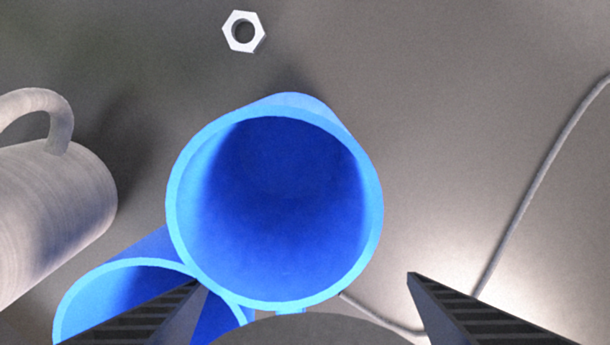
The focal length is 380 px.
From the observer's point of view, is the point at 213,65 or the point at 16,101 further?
the point at 213,65

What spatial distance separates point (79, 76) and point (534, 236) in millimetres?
286

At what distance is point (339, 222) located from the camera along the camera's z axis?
156mm

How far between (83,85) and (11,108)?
0.069 m

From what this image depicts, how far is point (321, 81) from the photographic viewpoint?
0.211 metres

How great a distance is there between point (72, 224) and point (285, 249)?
0.110 metres

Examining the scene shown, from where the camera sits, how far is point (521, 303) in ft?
0.802

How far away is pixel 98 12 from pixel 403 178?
0.638 feet

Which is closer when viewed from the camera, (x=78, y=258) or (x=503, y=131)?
(x=503, y=131)

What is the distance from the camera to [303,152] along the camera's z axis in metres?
0.217

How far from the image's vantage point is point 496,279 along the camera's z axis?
240 mm

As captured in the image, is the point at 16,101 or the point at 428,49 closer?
the point at 16,101

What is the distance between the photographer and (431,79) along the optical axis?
0.211 metres

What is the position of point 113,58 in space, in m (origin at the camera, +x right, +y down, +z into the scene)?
(-0.107, -0.064, 0.209)

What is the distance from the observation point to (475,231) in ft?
0.763

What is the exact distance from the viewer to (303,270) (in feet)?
0.448

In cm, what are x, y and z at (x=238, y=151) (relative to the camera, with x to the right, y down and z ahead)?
(-3.8, -1.2, 21.5)
